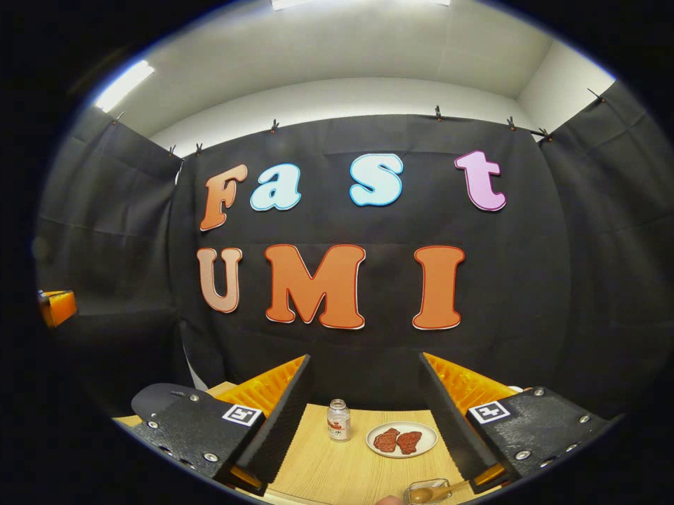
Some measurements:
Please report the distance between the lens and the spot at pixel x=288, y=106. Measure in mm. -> approx. 1126 mm
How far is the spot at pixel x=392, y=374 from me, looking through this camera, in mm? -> approx. 660 mm
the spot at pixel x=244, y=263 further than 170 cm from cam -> no
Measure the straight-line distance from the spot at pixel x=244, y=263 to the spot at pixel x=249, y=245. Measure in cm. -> approx. 8.5 cm
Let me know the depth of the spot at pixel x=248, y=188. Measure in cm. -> approx. 91.8 cm
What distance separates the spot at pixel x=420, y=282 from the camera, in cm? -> approx. 68.5 cm
